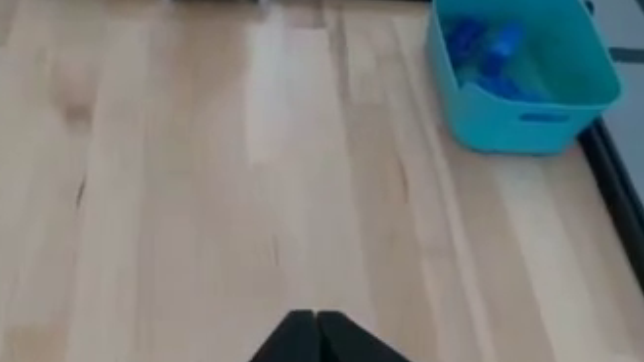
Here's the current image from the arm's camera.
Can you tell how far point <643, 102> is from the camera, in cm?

207.7 cm

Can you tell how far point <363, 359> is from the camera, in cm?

8.5 cm

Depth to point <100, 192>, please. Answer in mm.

531 mm

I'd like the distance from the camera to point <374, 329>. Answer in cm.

50.2 cm

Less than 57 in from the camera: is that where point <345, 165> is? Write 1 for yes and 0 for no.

1

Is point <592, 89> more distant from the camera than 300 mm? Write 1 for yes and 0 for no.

1

